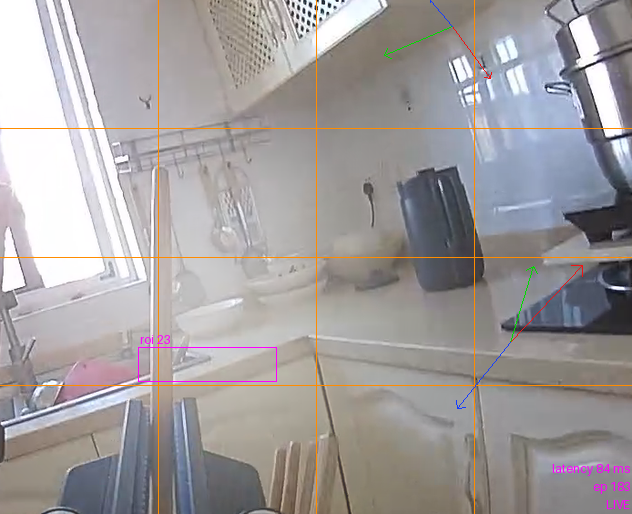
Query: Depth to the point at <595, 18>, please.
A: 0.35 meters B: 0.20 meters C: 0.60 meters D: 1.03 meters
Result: C
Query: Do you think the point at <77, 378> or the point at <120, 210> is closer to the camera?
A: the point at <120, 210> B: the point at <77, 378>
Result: B
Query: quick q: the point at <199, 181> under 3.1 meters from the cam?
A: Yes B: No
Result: A
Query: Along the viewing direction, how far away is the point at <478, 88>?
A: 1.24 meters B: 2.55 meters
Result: A
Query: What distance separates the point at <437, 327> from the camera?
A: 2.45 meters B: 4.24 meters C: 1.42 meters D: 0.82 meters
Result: D
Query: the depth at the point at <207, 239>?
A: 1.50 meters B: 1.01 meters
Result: A
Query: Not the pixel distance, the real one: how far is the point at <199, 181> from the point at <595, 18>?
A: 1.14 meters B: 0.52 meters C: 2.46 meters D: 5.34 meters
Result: A
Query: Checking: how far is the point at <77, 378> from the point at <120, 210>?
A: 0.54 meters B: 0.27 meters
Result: A
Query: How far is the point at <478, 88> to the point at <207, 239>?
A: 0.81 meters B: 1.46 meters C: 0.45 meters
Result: A
